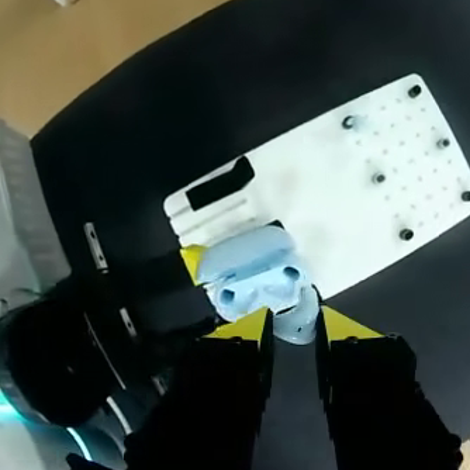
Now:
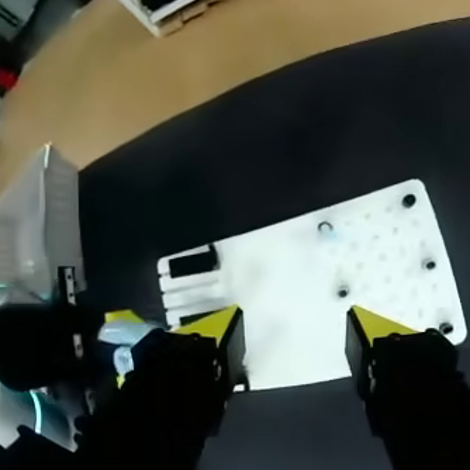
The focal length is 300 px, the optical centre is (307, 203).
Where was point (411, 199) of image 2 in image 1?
[417, 89]
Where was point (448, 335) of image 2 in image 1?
[469, 204]
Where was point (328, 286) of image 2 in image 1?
[362, 175]
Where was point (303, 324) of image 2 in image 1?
[346, 219]
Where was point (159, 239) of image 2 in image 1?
[159, 177]
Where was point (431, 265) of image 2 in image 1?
[445, 142]
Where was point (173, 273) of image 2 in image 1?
[194, 206]
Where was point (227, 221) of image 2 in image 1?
[237, 138]
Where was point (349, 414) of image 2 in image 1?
[405, 299]
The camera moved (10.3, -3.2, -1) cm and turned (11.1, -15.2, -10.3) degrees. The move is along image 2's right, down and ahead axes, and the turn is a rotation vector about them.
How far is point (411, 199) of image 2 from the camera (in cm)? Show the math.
Match in image 1: (417, 89)
Lens distortion: too large to triangulate
Estimated depth ≈ 26.0 cm
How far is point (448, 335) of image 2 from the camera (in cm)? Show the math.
Match in image 1: (469, 204)
Lens distortion: too large to triangulate
Estimated depth ≈ 22.8 cm
